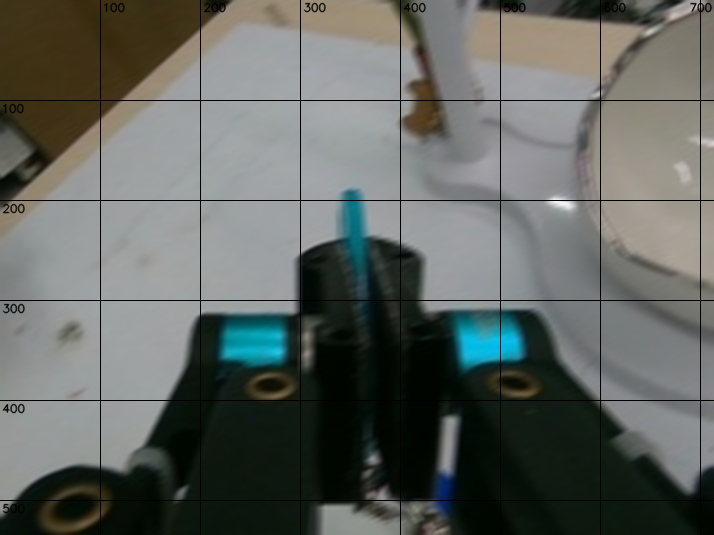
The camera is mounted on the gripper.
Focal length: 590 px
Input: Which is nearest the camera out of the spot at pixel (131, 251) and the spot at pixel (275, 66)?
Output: the spot at pixel (131, 251)
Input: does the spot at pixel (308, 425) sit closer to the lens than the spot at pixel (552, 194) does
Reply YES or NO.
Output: YES
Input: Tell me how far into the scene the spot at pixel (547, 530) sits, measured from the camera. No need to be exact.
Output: around 5 centimetres
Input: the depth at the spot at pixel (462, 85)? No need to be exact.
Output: around 32 centimetres
